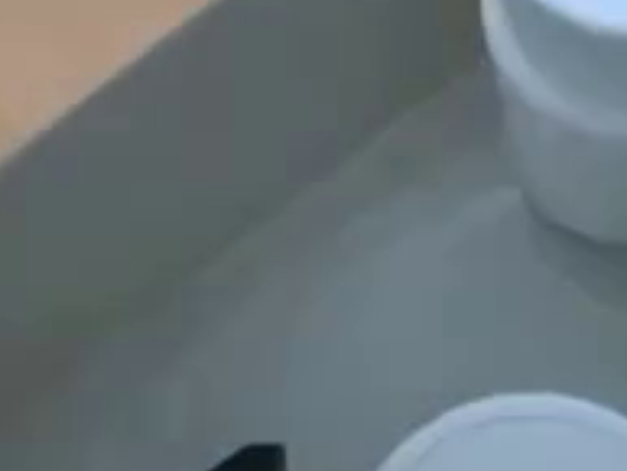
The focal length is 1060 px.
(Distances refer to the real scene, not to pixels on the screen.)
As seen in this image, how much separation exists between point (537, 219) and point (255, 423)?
2.27 inches

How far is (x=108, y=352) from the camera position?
0.19 metres

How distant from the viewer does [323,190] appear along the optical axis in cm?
18.4

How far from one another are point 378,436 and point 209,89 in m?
0.06

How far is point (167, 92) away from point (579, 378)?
7.7 centimetres

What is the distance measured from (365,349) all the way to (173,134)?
0.152ft

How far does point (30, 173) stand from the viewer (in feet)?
0.51

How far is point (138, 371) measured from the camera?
0.18 meters

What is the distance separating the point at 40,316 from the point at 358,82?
0.210ft

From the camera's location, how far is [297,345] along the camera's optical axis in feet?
0.58

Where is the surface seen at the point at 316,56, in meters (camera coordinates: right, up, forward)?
(0.001, 0.028, 0.166)

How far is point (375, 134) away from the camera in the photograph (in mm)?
184

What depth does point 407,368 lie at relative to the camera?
0.560ft

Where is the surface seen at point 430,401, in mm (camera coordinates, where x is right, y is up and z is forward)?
(19, -27, 168)

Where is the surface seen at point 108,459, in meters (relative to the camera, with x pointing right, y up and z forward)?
(-0.034, -0.038, 0.180)

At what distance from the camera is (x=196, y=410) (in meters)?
0.18

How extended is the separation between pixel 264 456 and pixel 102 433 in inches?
3.53

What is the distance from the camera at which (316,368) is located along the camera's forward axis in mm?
175
